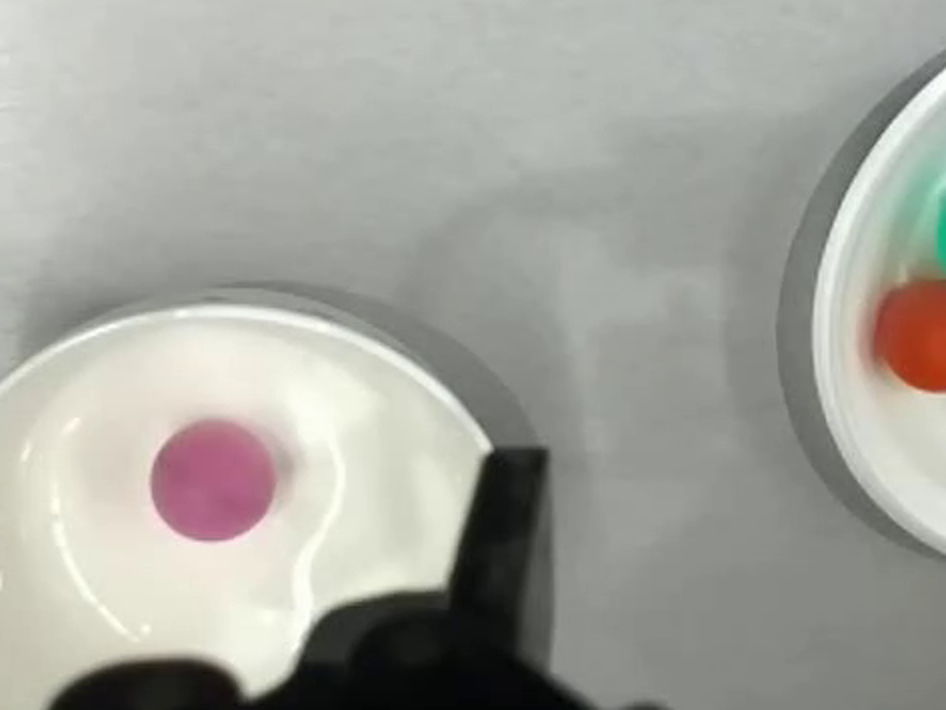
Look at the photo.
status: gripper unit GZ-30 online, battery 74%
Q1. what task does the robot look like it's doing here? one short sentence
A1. It seems to be sorting or moving small colored balls between containers.

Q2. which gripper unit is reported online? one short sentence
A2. The gripper unit online is GZ-30.

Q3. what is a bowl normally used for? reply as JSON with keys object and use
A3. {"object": "bowl", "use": "holding food or small items"}

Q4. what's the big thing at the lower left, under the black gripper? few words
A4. a shiny white bowl

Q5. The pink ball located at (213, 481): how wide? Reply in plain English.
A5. A gripper closing on the pink ball located at (213, 481) needs an opening of about 4.0 centimeters.

